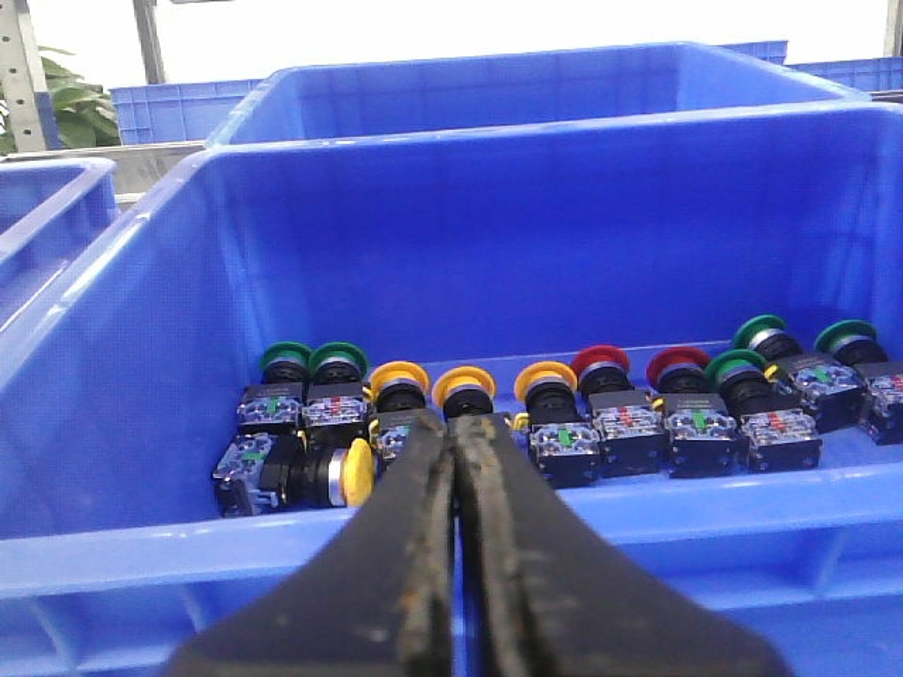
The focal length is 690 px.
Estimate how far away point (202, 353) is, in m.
0.358
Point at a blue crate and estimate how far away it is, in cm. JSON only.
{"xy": [328, 102], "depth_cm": 69.3}
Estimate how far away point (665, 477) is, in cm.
37.9
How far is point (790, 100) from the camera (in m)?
0.509
